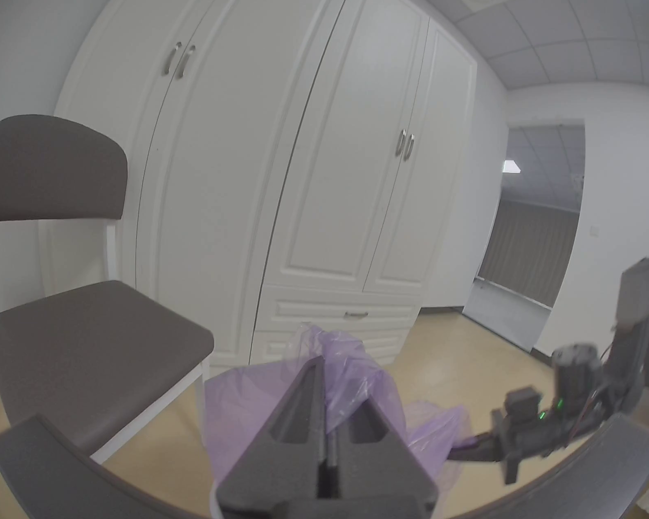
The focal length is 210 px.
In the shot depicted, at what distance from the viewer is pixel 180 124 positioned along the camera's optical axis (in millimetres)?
439

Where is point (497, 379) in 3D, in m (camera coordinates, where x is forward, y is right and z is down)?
(1.064, 1.163, 0.823)

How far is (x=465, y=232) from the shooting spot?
188.8 cm

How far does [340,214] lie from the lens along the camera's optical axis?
0.706 meters

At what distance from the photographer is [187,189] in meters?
0.504

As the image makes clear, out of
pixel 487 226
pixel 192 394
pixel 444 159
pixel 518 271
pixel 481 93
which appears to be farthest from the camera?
pixel 518 271

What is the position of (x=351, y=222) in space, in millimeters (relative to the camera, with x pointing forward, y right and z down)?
(731, 96, -131)

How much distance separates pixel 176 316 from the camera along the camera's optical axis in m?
0.385

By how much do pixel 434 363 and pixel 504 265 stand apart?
604.5 cm

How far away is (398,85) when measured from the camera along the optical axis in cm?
62.8

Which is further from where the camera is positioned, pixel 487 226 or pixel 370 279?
pixel 487 226

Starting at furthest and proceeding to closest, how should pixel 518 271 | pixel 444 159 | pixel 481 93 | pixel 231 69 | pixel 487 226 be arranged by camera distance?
pixel 518 271
pixel 487 226
pixel 481 93
pixel 444 159
pixel 231 69

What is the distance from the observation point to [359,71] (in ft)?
1.847

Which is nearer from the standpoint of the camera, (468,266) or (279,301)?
(279,301)

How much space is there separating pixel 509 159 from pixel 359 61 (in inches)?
189.90

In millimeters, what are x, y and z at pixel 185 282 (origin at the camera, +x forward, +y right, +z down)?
(576, -425, 71)

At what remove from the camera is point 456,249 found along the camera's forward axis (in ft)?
6.223

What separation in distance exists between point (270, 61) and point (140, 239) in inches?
25.24

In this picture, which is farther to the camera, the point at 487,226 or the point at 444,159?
the point at 487,226

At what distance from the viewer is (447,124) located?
76.5cm

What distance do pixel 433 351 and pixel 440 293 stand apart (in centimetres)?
83.1

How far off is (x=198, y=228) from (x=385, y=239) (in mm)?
651

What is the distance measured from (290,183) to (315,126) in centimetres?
19.5
